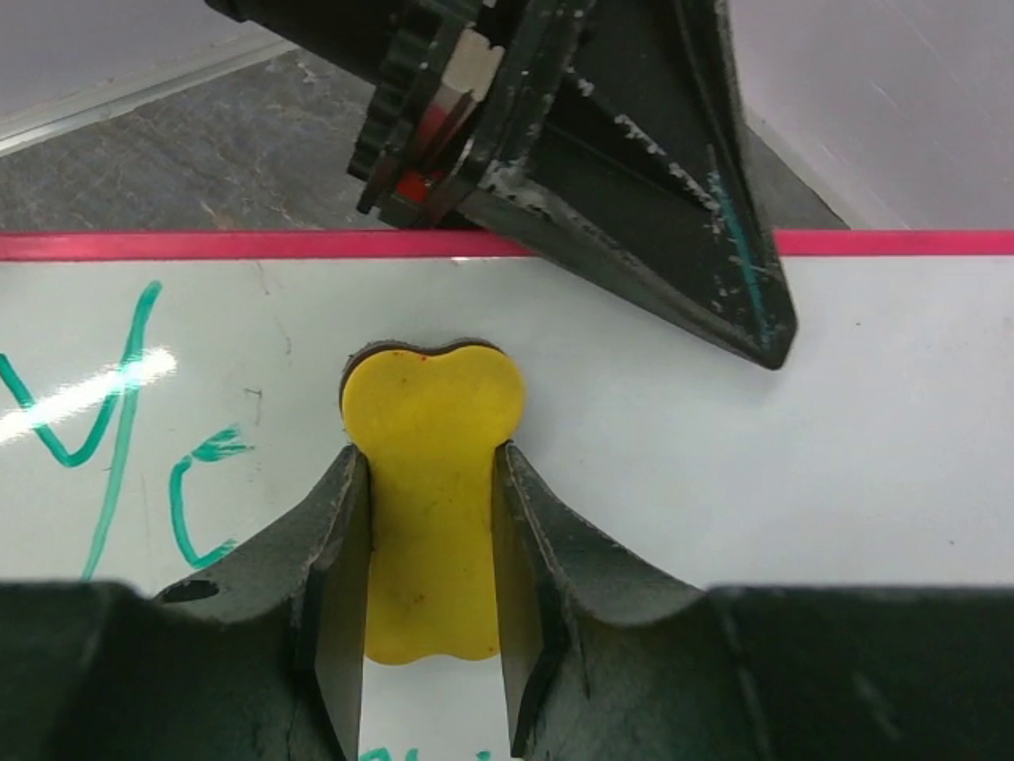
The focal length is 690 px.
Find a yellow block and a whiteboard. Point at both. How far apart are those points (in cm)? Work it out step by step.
Yellow block: at (433, 405), depth ~ 13.7 cm
Whiteboard: at (900, 463), depth ~ 17.5 cm
Offset in the image plane ~ 12.1 cm
Depth offset = 17.5 - 13.7 = 3.8 cm
Total distance = sqrt(offset in the image plane**2 + depth offset**2) = sqrt(12.1**2 + 3.8**2) = 12.7 cm
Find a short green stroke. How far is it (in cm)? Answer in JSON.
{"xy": [219, 447], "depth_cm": 15.4}
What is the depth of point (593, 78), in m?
0.129
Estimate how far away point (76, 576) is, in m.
0.156
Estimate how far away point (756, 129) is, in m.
0.455
